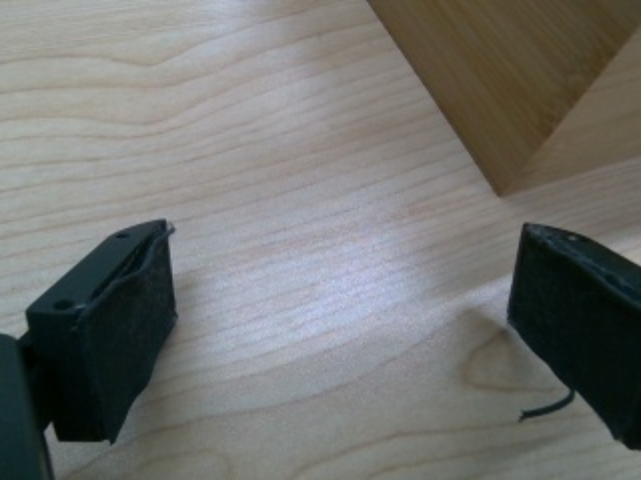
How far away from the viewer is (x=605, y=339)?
0.07 metres

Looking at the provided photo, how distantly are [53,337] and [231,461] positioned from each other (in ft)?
0.16

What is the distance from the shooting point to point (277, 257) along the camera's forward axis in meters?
0.11

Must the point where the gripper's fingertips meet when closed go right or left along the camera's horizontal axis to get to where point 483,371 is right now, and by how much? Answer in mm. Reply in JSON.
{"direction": "right", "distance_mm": 33}

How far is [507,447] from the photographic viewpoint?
0.309ft

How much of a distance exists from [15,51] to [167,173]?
72mm

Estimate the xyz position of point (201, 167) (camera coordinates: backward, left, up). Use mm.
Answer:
(-120, 33, 20)

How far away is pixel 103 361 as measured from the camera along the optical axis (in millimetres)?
62

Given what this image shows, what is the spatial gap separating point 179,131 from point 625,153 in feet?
0.42

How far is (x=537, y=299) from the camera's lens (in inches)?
3.35

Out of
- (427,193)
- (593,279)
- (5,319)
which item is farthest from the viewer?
(427,193)

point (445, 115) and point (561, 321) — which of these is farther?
point (445, 115)

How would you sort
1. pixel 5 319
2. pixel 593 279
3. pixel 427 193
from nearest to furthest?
pixel 593 279, pixel 5 319, pixel 427 193

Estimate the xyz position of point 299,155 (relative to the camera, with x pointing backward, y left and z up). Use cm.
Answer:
(-12.5, 0.6, 2.4)

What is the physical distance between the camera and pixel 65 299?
0.199ft

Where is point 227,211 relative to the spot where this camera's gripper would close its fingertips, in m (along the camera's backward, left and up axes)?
(-0.001, 0.029, 0.015)

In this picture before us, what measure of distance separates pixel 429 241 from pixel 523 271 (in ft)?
0.10

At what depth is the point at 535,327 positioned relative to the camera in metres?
0.09

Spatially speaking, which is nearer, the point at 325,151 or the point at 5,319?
the point at 5,319

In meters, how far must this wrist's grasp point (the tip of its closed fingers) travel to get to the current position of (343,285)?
0.007

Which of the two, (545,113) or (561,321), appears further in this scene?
(545,113)

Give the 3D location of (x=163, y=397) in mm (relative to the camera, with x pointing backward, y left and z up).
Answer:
(-93, 34, -34)

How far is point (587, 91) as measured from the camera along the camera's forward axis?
8.8cm

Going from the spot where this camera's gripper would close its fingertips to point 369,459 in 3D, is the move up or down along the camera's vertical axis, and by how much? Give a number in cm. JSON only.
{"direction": "down", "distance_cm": 3.8}

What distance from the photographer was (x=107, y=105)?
127 mm

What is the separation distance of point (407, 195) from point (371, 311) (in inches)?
1.40

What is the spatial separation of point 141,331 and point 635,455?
104 millimetres
